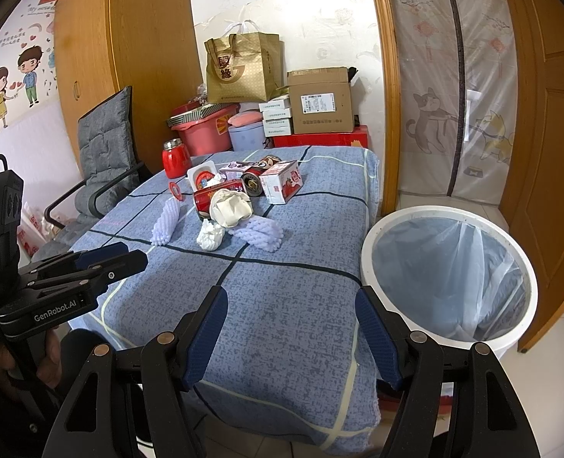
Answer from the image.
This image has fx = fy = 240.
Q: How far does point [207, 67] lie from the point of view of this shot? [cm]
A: 80.2 cm.
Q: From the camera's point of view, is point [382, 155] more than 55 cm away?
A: Yes.
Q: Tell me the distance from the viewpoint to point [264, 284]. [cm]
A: 24.1 cm.
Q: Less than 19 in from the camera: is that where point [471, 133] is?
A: No.
